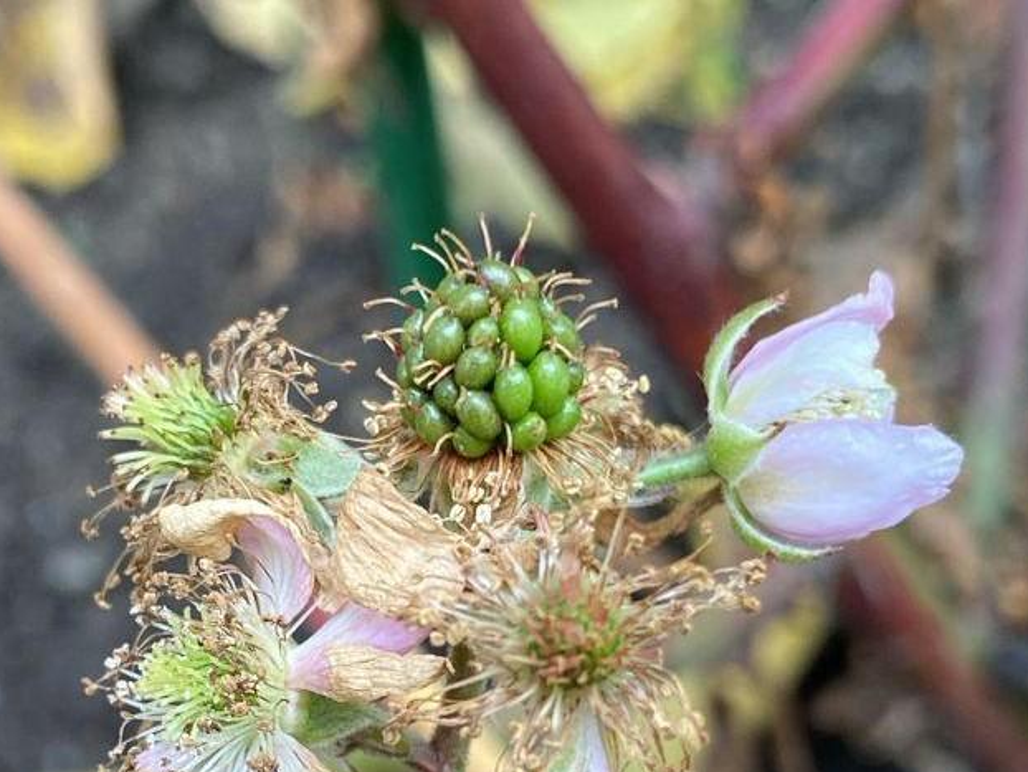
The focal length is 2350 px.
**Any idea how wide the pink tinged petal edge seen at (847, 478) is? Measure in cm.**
0.7 centimetres

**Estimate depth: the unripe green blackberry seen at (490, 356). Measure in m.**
0.142 metres

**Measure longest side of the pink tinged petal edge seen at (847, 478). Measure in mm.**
14 millimetres

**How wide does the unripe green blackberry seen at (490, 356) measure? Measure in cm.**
1.2 centimetres

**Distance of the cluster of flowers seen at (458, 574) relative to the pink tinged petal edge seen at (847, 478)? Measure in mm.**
25 millimetres

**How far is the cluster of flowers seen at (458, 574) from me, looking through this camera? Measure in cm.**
14.1 centimetres

